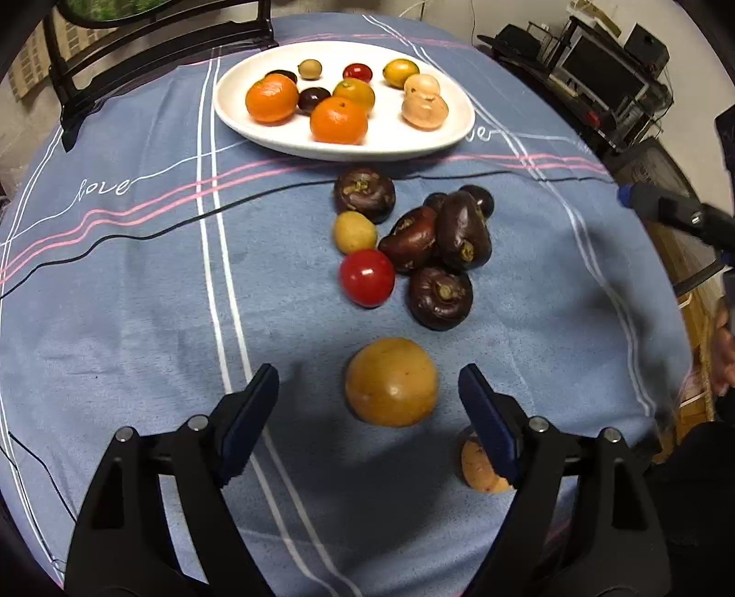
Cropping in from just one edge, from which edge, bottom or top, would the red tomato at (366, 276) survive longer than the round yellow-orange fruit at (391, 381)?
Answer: bottom
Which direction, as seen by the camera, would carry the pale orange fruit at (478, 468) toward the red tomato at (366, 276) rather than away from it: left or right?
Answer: left
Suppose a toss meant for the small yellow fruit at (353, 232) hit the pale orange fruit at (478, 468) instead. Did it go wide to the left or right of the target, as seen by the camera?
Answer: right
